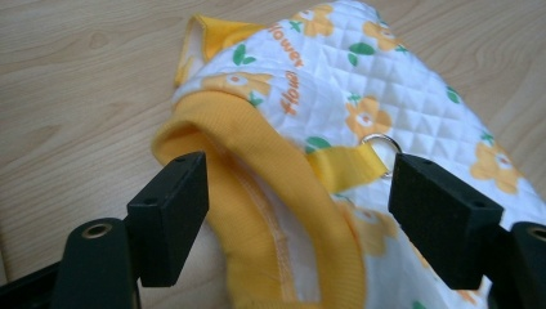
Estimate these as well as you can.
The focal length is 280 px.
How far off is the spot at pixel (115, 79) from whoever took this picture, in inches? 6.7 in.
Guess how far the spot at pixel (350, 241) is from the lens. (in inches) 3.8 in.
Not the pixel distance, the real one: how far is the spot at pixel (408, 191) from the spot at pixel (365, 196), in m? 0.039 m.
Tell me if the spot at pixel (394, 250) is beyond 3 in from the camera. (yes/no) Yes.
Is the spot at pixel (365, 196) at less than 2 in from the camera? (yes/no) No.
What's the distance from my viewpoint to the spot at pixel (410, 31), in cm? 22.2 cm.
